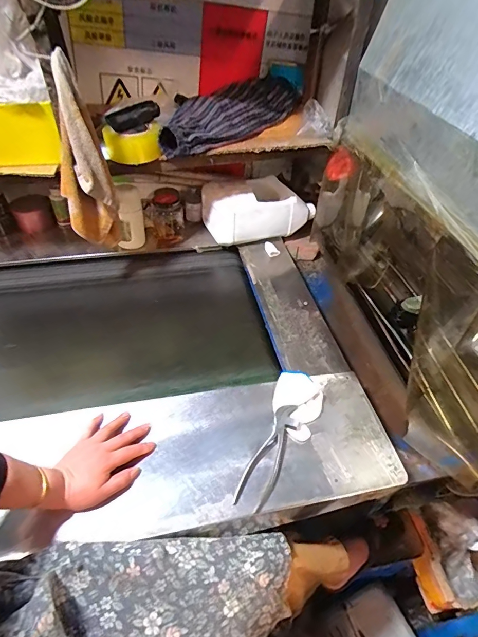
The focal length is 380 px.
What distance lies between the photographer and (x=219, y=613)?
484 mm

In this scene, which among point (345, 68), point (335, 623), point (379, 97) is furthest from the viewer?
point (335, 623)

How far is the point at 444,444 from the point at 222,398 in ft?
1.39

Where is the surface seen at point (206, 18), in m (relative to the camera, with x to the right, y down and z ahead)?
(-0.076, -0.707, 0.902)

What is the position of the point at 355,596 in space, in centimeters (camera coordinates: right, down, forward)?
(30.5, 72.9, 100.2)

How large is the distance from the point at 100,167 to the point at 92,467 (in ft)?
1.69

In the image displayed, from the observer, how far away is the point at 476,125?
1.754 ft

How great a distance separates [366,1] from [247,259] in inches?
22.54

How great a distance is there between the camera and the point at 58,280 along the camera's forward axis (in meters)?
0.94

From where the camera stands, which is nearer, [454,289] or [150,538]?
[150,538]

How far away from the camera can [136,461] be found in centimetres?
60.5

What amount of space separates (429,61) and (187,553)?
2.747 feet

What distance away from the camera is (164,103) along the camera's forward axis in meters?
0.96

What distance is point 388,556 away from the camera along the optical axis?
2.975 feet

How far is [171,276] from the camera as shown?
3.200 feet

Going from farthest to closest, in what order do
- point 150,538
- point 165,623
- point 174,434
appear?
point 174,434
point 150,538
point 165,623

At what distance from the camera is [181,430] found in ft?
2.13

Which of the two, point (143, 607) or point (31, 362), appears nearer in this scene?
point (143, 607)

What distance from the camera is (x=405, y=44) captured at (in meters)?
0.68

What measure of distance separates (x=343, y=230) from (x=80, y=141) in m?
0.66

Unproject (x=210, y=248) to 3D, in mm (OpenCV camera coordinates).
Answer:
(-79, -194, 1057)

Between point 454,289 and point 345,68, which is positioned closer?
point 454,289

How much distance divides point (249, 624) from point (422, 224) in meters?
0.67
